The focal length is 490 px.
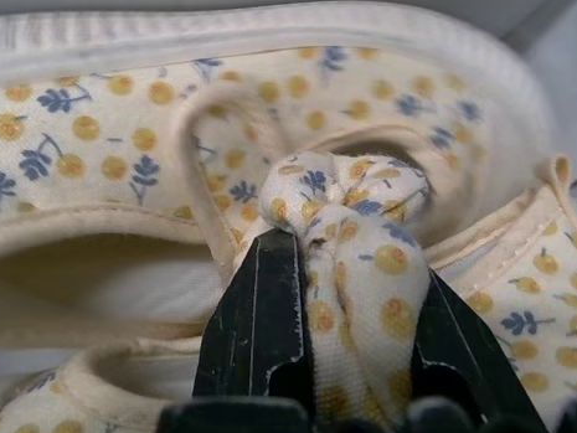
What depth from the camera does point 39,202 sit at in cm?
10.3

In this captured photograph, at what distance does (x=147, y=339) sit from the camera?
114mm

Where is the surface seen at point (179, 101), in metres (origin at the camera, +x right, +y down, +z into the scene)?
(-0.025, -0.027, 0.114)

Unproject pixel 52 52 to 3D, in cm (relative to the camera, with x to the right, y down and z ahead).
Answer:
(-5.2, -3.6, 10.9)

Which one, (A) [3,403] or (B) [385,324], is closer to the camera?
(B) [385,324]

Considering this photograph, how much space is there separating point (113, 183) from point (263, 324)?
5.7 centimetres

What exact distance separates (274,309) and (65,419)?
4.9 centimetres

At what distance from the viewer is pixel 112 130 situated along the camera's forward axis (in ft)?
0.36

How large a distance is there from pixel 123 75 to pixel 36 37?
2.0 centimetres

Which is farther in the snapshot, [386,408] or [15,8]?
[15,8]

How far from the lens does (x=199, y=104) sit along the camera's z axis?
0.377ft

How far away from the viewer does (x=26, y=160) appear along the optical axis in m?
0.10

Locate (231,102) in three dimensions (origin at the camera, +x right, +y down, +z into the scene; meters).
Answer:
(-0.014, -0.027, 0.118)

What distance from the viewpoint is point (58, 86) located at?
110 mm

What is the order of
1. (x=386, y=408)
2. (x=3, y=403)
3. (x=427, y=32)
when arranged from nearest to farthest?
(x=386, y=408), (x=3, y=403), (x=427, y=32)

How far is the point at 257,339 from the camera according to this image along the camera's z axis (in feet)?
0.22

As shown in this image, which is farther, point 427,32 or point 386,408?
point 427,32

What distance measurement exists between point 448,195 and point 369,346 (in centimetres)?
7.6

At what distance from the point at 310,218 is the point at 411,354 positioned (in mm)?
38

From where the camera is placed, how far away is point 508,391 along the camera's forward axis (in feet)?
0.21

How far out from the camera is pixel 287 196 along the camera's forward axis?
0.343 feet

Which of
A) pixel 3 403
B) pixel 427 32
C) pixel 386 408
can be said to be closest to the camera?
pixel 386 408
